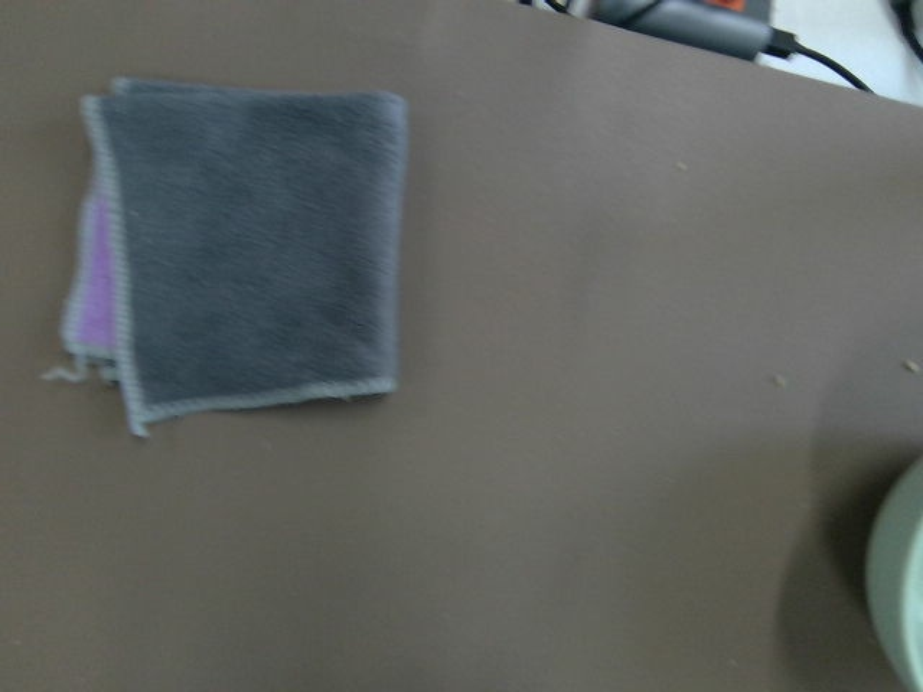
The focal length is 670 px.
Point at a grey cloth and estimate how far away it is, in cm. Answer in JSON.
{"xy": [261, 245], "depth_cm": 26.8}
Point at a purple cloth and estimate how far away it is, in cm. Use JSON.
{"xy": [91, 281], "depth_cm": 26.8}
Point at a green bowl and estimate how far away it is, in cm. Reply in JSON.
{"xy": [902, 584], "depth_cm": 23.9}
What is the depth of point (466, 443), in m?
0.277
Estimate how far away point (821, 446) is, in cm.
28.1
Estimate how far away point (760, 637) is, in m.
0.278
